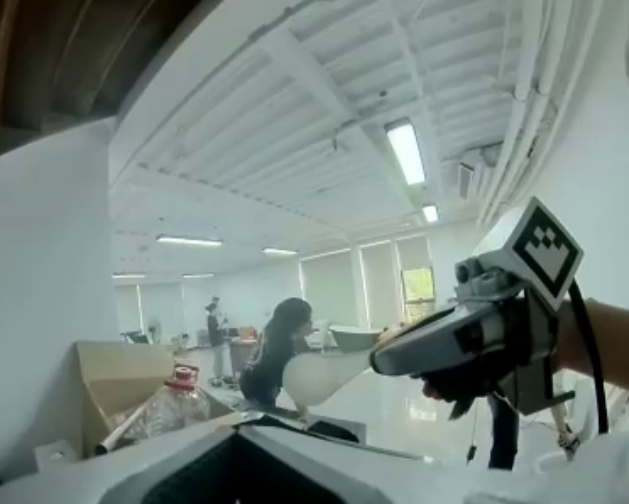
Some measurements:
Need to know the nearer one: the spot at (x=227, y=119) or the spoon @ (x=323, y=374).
the spoon @ (x=323, y=374)
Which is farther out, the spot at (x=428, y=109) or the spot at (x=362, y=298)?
the spot at (x=362, y=298)
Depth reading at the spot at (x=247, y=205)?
around 11.1 feet
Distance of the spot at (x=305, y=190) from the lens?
around 11.0 feet
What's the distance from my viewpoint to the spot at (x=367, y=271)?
around 15.9 feet
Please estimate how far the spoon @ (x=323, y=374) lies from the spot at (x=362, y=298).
around 15.0 feet
